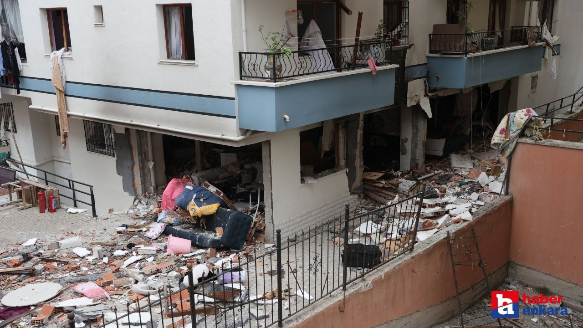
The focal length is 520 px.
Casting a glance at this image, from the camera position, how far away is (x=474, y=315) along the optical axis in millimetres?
11852

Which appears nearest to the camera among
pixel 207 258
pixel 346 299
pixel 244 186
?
pixel 346 299

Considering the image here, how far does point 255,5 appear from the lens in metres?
10.7

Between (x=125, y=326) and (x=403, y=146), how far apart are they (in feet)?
36.7

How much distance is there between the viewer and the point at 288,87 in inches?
412

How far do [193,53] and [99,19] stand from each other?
332 cm

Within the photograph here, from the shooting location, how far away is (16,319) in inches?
326

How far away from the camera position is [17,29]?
1602 centimetres

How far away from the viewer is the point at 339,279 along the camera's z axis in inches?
378

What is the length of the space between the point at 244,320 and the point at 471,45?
36.7 feet

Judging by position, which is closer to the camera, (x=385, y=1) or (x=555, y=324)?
(x=555, y=324)

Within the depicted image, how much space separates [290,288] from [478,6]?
12.7 metres

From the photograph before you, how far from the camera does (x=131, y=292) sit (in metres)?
9.66

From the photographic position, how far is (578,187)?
11.6 metres

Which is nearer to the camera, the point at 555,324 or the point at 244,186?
the point at 555,324

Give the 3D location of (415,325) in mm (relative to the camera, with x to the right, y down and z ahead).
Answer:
(2489, 3228, 10430)

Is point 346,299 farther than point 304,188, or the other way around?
point 304,188

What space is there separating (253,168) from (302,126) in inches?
128

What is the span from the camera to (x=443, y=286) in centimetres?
1104

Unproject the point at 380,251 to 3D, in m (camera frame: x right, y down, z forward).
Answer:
(1.63, 1.60, 9.56)

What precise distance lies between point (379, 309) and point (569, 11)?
17.6 m

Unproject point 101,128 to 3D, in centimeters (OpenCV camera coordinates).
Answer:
(-580, -108, 1585)

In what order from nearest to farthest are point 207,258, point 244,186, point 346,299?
point 346,299 → point 207,258 → point 244,186
